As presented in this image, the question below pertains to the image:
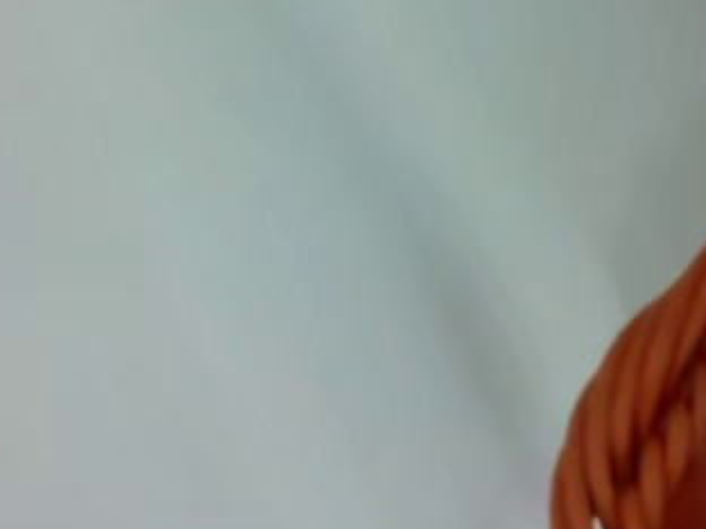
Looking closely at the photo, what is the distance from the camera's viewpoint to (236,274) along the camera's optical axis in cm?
27.6

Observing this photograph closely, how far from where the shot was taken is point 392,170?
27.2 cm

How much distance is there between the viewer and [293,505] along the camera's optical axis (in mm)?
269

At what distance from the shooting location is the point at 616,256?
0.261 meters

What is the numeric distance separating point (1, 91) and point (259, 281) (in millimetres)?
69

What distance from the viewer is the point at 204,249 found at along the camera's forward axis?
27.8cm

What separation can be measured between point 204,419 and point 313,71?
2.85 inches

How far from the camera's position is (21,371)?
28.3cm

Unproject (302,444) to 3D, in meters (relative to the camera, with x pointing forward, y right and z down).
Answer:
(0.270, -0.010, 0.035)

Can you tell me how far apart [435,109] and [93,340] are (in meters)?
0.082

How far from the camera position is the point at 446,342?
26.6 cm

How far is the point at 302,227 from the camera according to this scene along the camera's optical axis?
0.275 meters

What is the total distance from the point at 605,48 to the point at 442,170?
1.59 inches

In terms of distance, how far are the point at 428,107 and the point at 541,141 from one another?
2.4cm

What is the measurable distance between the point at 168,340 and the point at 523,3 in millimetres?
98

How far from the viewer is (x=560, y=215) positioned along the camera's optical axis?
0.265 metres

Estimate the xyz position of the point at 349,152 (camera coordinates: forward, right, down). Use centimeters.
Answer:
(27.4, -0.1, -2.2)

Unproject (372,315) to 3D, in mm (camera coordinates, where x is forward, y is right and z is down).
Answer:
(270, 4, 10)
